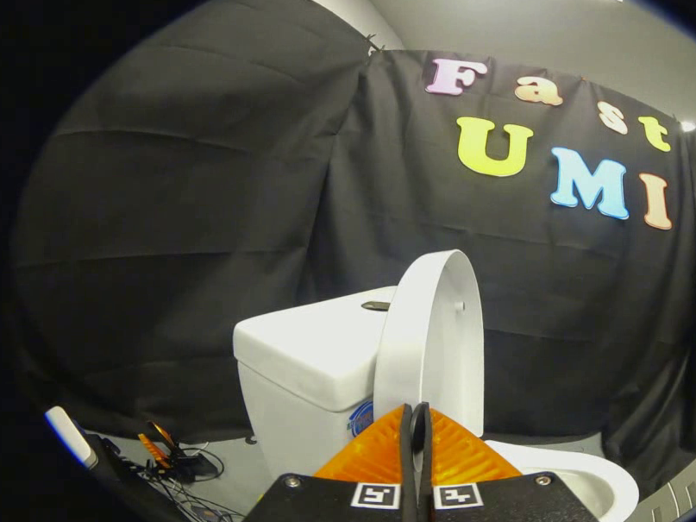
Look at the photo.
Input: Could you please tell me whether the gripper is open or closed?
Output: It looks closed.
Input: Need depth of point (x=477, y=216) from the camera.
Output: 38.9 inches
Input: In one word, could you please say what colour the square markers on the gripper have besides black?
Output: White
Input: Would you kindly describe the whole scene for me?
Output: A white toilet with its lid raised stands in front of a dark cloth backdrop, with colourful letters fixed to the upper right of the cloth. A gripper with orange fingers reaches in from the bottom of the view. Some cables and other small items lie on the floor to the left.
Input: Of point (x=482, y=203) and the tank near (x=309, y=358), which is a longer way from the camera?
Output: point (x=482, y=203)
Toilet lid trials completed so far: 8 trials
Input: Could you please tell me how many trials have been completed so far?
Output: So far, 8 trials have been completed.
